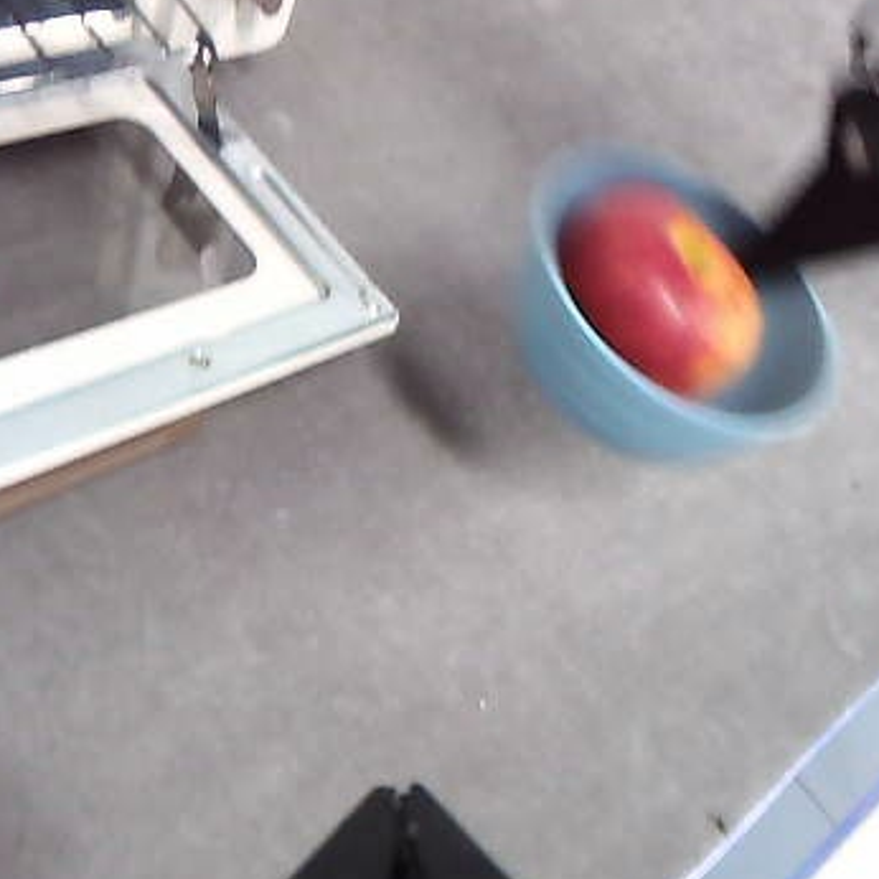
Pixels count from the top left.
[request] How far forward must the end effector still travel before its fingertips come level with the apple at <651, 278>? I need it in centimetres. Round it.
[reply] 33
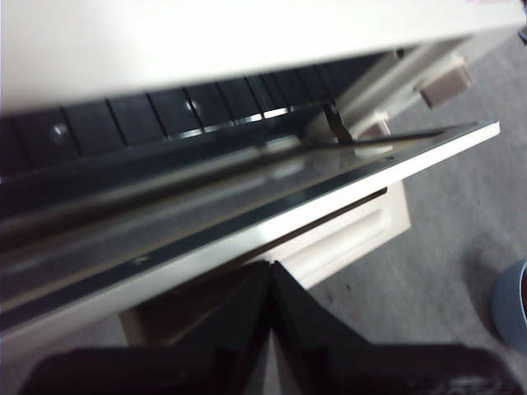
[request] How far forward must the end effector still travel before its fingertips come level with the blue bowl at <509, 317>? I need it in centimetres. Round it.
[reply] 22
